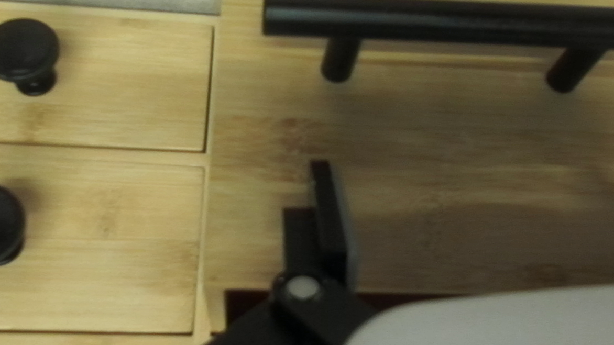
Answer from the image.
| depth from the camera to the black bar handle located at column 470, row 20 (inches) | 6.1 |
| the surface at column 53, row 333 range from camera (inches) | 7.8 |
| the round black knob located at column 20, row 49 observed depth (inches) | 8.8 |
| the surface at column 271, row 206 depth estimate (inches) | 6.2 |
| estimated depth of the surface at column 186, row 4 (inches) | 10.8 |
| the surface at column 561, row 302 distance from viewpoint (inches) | 3.3 |
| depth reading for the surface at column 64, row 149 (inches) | 9.0 |
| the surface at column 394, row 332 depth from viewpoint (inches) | 3.1 |
